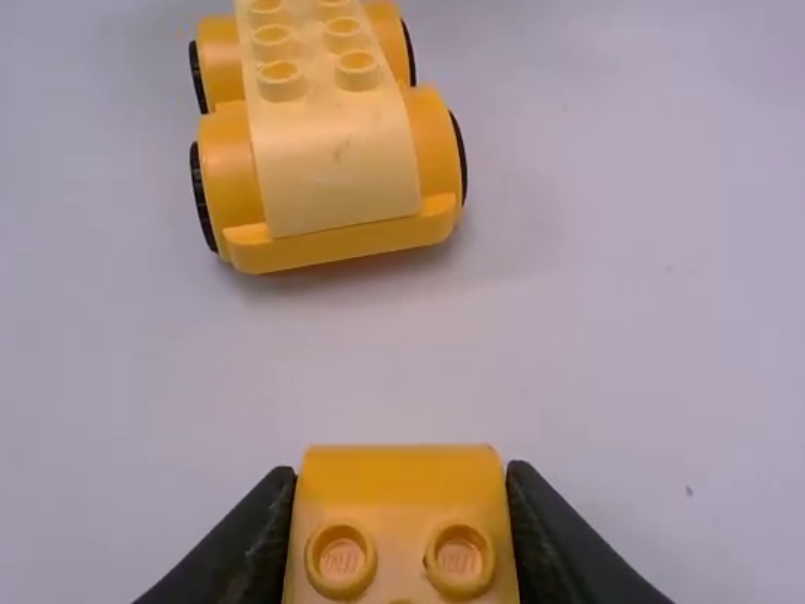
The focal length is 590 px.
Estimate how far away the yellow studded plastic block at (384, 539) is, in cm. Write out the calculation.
True span ≈ 3.1 cm
Edges: (290, 539), (510, 539)
Apparent span = 510 - 290 = 220 px
Depth = focal length · true span / apparent span = 590 · 3.1 / 220 = 8.3 cm
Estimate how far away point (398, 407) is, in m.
0.121
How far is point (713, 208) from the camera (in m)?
0.160
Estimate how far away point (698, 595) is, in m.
0.099
